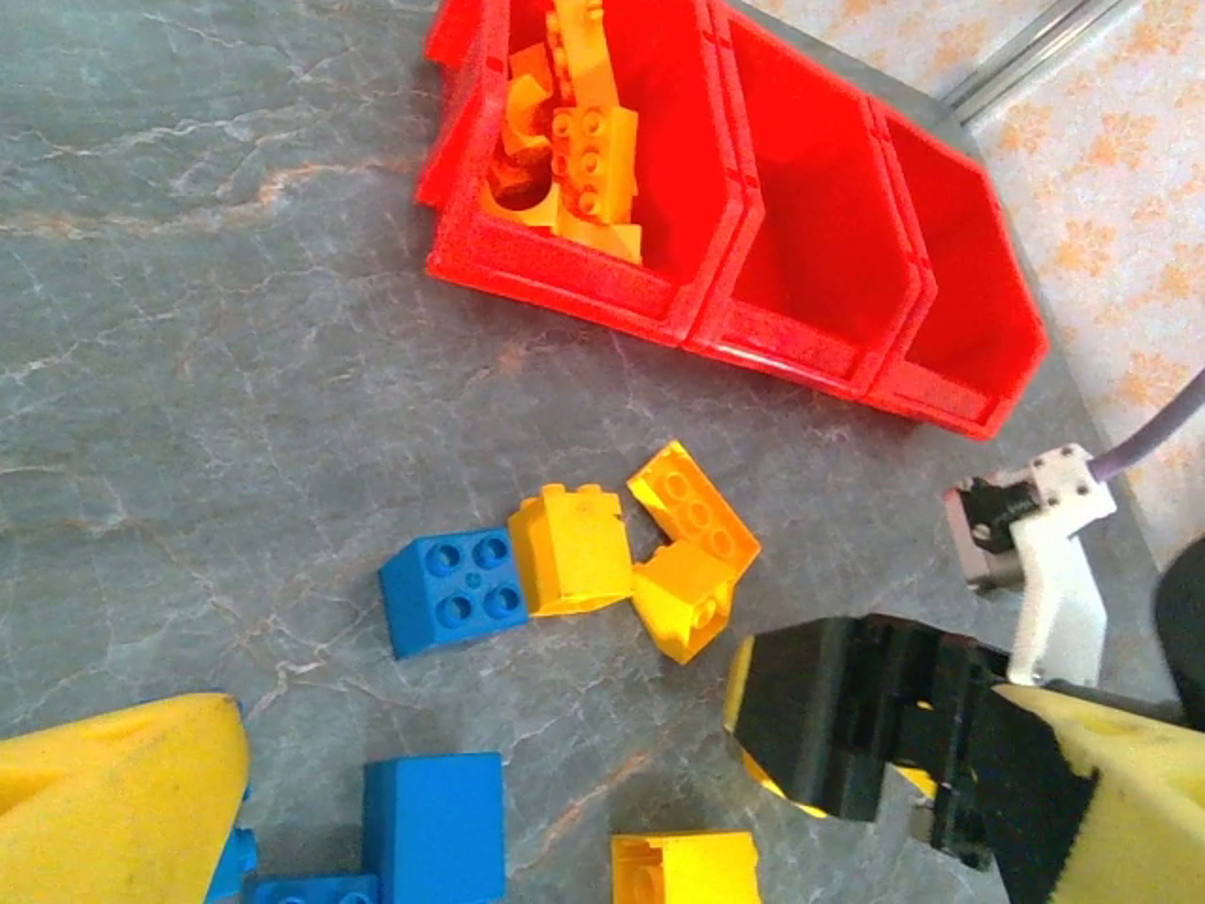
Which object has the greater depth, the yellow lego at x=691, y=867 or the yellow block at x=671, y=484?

yellow block

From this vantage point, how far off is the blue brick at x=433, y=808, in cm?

20.3

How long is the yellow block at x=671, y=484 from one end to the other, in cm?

6.4

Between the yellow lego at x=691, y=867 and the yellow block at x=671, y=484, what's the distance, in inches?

5.9

